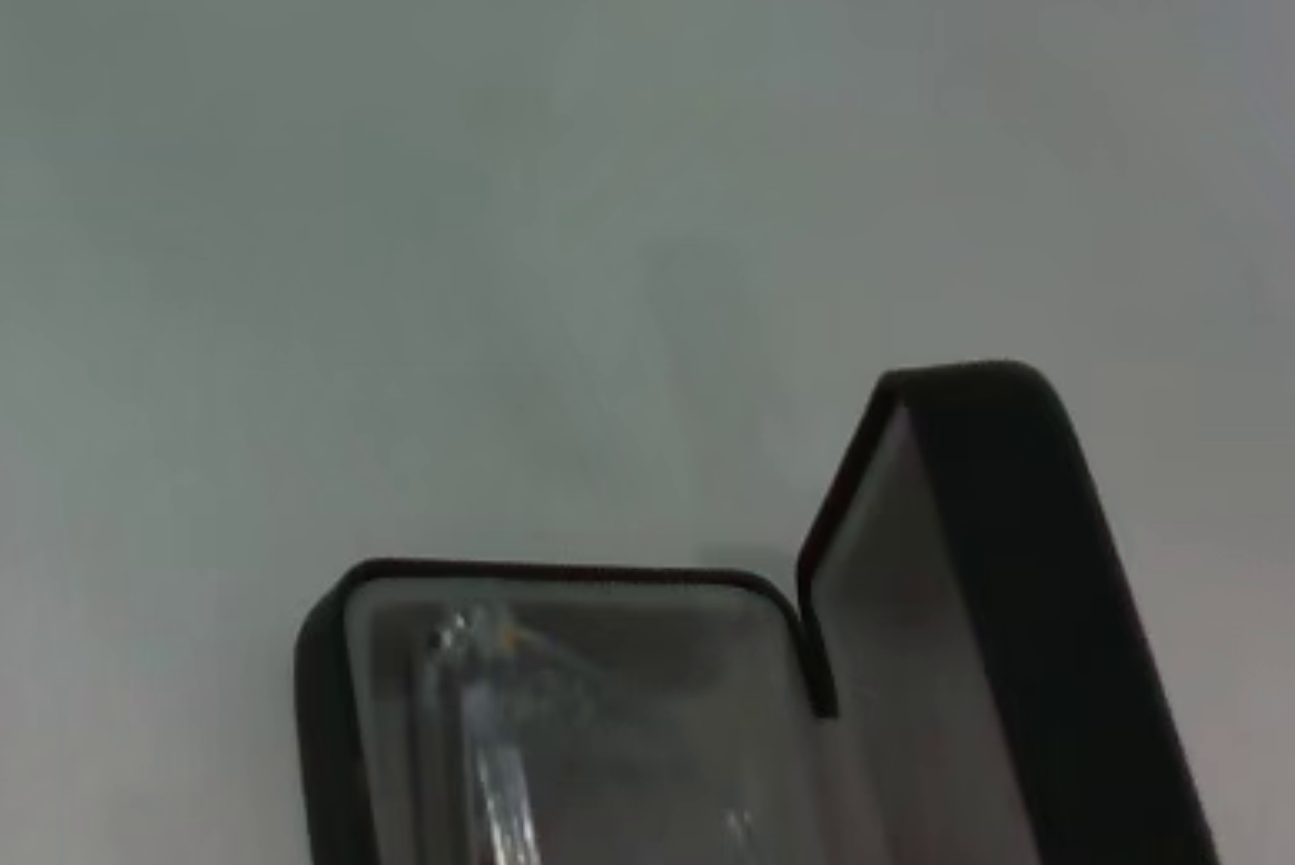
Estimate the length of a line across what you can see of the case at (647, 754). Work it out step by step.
Real size: about 8.8 cm
Endpoints: (304, 790), (1164, 700)
Size in the image = sqrt((1164 - 304)^2 + (790 - 700)^2) = 865 px
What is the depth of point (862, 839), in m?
0.229
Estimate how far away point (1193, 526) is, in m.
0.301
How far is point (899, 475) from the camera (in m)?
0.207
